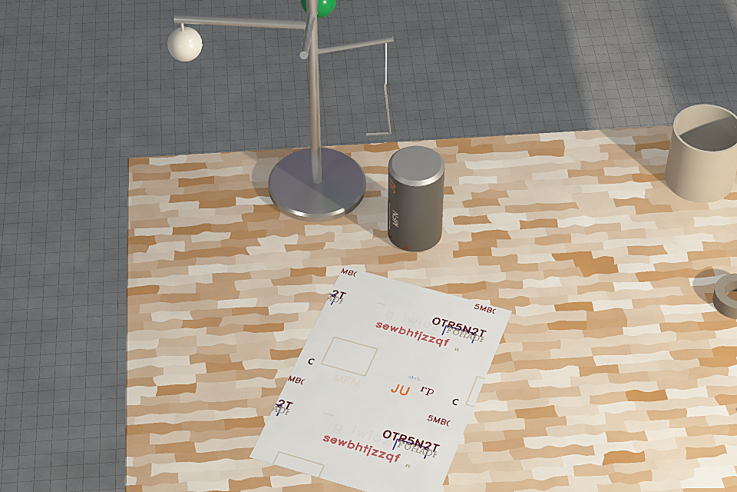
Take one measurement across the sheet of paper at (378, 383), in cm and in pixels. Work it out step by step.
Actual span ≈ 21.1 cm
Edges: (301, 352), (468, 419)
Span in the image = √((468 − 301)² + (419 − 352)²) = 180 px
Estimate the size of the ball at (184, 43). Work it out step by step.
Actual span ≈ 3.8 cm
Edges: (184, 27), (184, 61)
Span in the image = 61 − 27 = 34 px
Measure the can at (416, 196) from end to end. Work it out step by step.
Actual span ≈ 13.1 cm
Edges: (416, 146), (416, 251)
Span in the image = 251 − 146 = 105 px
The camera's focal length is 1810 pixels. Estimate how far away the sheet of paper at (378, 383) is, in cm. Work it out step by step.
Distance from the camera = focal length × actual span ÷ span in the image = 1810 × 21.1 ÷ 180 = 212.2 cm
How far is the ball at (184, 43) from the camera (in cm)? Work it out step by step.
Distance from the camera = focal length × actual span ÷ span in the image = 1810 × 3.8 ÷ 34 = 202.3 cm
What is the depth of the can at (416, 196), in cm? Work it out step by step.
Distance from the camera = focal length × actual span ÷ span in the image = 1810 × 13.1 ÷ 105 = 225.8 cm
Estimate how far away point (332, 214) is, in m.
2.202
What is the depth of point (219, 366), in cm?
205.7
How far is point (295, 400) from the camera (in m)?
2.023
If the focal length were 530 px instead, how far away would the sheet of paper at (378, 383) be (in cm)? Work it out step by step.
Distance from the camera = focal length × actual span ÷ span in the image = 530 × 21.1 ÷ 180 = 62.1 cm
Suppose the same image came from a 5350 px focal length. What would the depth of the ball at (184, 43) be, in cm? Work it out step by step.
Distance from the camera = focal length × actual span ÷ span in the image = 5350 × 3.8 ÷ 34 = 597.9 cm
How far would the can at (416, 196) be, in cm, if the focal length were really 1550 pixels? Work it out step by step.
Distance from the camera = focal length × actual span ÷ span in the image = 1550 × 13.1 ÷ 105 = 193.4 cm
